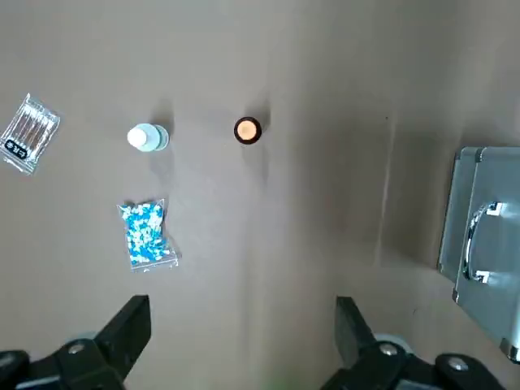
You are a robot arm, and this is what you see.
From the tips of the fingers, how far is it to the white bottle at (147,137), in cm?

About 40.1 centimeters from the white bottle at (147,137).

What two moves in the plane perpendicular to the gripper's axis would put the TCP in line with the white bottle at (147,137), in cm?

It's 17.5 centimeters to the left and 10.4 centimeters up.

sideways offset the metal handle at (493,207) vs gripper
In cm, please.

Something like 30.3 centimeters to the right.

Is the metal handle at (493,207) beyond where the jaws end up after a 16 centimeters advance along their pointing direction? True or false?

true

